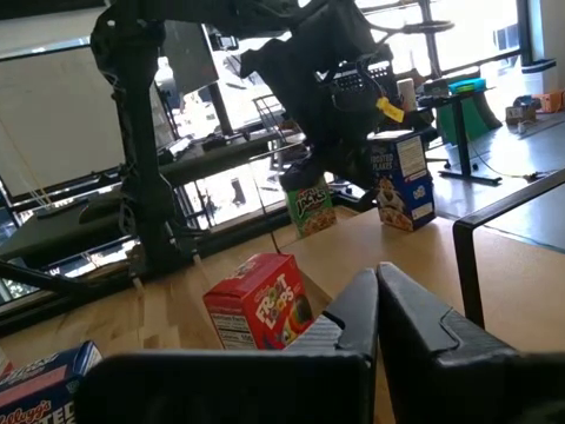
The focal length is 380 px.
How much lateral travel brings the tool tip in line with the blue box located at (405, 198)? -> Should be 70 mm right.
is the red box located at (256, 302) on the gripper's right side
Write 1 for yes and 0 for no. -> 0
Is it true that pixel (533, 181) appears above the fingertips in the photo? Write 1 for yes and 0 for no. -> 1.
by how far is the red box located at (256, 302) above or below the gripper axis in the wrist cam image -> Offset is 112 mm down.
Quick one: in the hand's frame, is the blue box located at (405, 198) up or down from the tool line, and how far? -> Move 96 mm down.
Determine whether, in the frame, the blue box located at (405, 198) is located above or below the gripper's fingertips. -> The blue box located at (405, 198) appears above the gripper's fingertips in the frame.
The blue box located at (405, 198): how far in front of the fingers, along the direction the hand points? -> Approximately 358 mm.
